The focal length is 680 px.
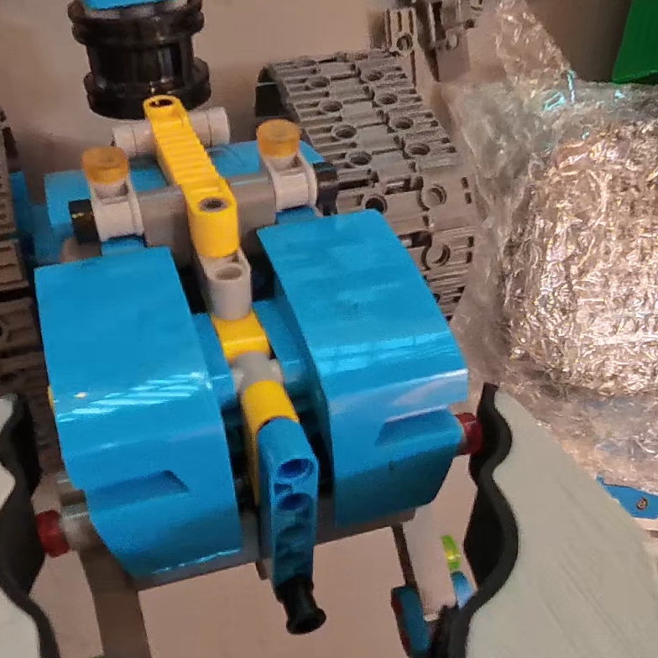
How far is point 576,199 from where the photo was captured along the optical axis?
0.798 feet

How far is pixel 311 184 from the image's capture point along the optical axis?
13.0 cm

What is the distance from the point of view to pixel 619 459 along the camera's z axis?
27.1 cm

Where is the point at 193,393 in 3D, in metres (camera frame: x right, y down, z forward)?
(-0.021, 0.010, 0.099)

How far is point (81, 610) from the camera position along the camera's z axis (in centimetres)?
24.1

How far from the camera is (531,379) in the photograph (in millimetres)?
254

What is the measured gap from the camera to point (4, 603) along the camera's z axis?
7.3 cm

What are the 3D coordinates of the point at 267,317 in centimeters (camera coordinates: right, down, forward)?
(-1.1, -0.1, 11.9)

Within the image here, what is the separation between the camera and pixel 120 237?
0.123 meters

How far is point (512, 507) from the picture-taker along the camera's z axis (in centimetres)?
9.7

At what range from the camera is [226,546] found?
0.109 m
